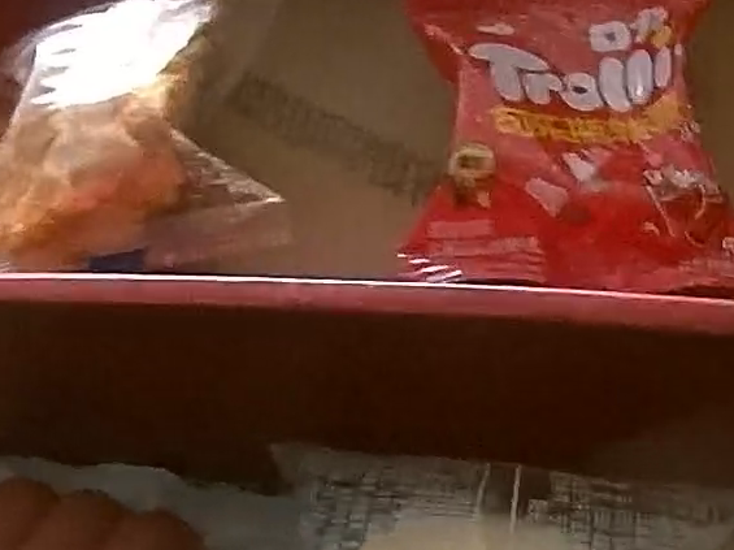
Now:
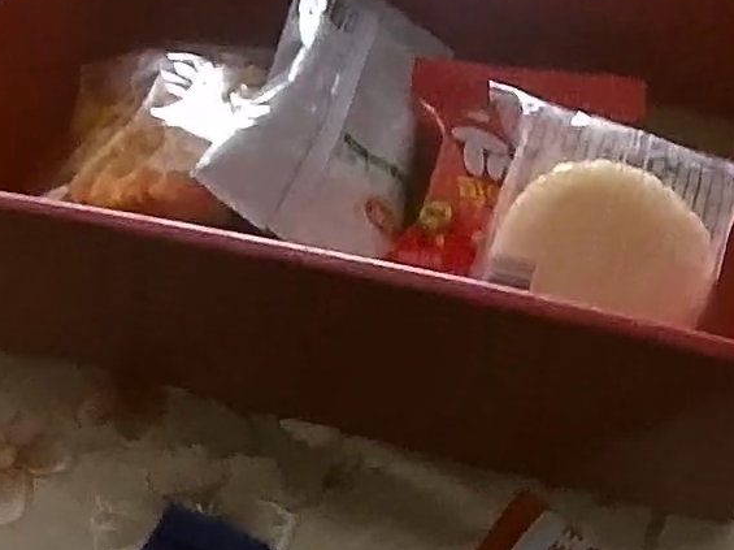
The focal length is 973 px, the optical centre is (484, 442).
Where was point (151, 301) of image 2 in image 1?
[99, 382]
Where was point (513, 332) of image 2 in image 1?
[655, 358]
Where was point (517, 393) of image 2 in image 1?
[660, 432]
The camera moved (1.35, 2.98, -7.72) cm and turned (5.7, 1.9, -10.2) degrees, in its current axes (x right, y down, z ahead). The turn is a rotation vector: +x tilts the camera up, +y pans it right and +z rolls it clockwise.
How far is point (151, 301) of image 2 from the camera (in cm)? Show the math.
In image 1: (99, 382)
Lens distortion: too large to triangulate
Estimated depth ~ 24.2 cm
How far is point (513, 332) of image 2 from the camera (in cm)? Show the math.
In image 1: (655, 358)
Lens distortion: small
With the camera's turn undone = (655, 358) rotated by (-5.7, -1.9, 10.2) degrees = (625, 483)
Parallax in y = 483 - 332 = 151 px
Pixels from centre = 483 - 442 = 41 px
Depth = (focal length * move down - pixels from centre * move ahead) / parallax = (973 * 2.98 - 41 * (-7.72)) / 151 = (2899.54 - (-316.52)) / 151 = 3216.06 / 151 = 21.3 cm
